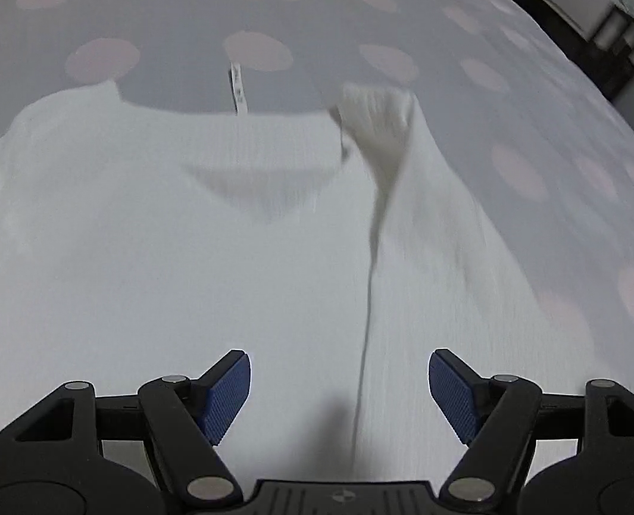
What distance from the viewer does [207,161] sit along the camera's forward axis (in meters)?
0.309

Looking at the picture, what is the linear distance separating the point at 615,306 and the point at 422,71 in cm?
33.4

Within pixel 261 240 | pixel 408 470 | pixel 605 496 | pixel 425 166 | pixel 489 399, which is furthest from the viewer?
pixel 425 166

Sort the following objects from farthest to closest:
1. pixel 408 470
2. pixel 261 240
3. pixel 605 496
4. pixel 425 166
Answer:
pixel 425 166 > pixel 261 240 > pixel 408 470 > pixel 605 496

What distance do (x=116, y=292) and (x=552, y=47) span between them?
0.860 m

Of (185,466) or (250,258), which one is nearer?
(185,466)

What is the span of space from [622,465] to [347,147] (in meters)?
0.328

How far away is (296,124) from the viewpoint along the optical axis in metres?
0.354

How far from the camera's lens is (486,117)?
1.512 feet

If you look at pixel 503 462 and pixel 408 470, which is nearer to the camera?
pixel 503 462

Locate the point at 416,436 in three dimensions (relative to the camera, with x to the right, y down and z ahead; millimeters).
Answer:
(57, 105, 240)

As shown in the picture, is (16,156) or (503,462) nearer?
(503,462)

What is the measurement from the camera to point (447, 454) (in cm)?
23.8

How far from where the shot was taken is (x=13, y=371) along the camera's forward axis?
0.196m

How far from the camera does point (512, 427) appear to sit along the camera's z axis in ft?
0.244

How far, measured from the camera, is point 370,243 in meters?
0.309

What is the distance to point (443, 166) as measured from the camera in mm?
355

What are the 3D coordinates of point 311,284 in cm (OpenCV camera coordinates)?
(-0.3, 1.7, 27.9)

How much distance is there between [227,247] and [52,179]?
5.38 inches

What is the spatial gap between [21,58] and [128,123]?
0.167 meters

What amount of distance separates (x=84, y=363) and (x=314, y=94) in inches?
11.72

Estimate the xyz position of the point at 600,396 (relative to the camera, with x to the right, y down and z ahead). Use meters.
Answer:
(0.061, 0.030, 0.079)

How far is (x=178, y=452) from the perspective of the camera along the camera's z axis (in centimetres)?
7.0
